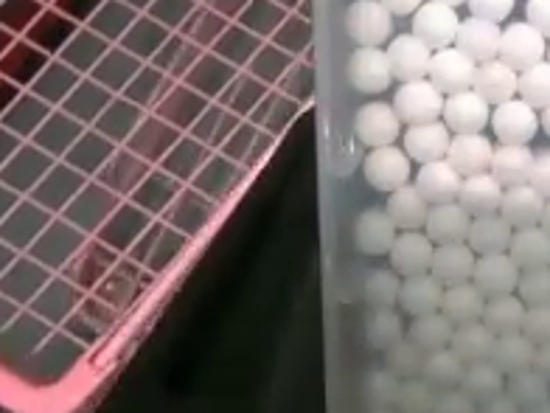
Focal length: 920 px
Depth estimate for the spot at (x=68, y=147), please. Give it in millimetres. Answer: 1175
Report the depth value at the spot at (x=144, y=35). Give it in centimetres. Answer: 121.9
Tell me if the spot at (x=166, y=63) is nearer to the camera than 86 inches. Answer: Yep.
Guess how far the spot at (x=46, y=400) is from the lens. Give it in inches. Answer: 16.5
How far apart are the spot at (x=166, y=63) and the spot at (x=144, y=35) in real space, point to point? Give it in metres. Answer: 0.049
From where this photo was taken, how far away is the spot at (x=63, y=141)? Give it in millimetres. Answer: 1212
